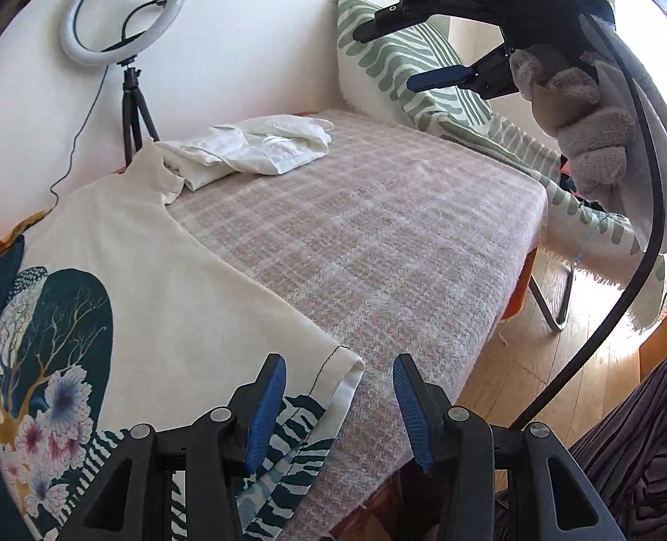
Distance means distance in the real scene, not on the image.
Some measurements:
1. Could you work out the distance between the point at [126, 144] and the point at [195, 84]?
About 218 millimeters
2. Please tell me the depth of the point at [230, 409] as seen from the camera.
About 75 millimeters
3. Depth estimate for the point at [458, 227], please.
About 255 millimeters
4. What's farther from the viewpoint: the point at [490, 151] or the point at [126, 144]?
The point at [490, 151]
5. Give me the range from the camera to the point at [318, 476].
About 101 millimeters
6. Of the two, the point at [195, 84] and the point at [241, 190], which one is farther back?
The point at [195, 84]
7. How distant is the point at [490, 151] from the point at [458, 227]?
About 404 millimeters
